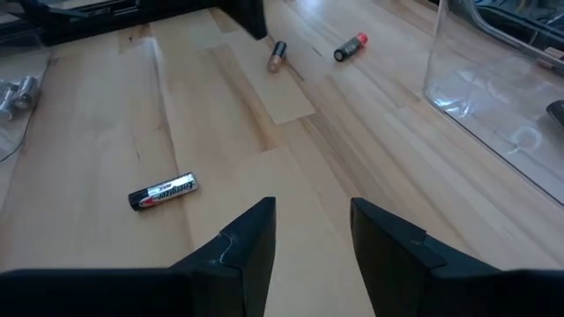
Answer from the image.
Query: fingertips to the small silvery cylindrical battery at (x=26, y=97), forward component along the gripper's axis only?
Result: approximately 216mm
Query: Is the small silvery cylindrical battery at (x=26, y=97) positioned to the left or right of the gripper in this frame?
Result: left
